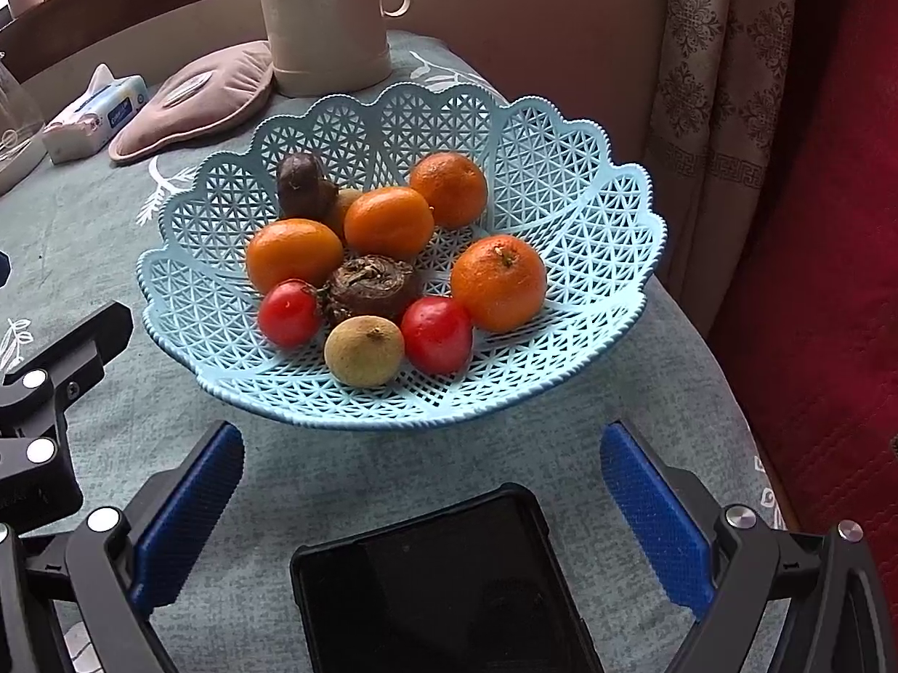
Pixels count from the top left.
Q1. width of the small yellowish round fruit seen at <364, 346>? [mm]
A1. I'd put it at 28 millimeters.

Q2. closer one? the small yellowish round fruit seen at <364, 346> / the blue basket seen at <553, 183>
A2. That's the small yellowish round fruit.

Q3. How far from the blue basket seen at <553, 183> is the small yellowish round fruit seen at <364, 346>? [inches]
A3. About 5.2 inches.

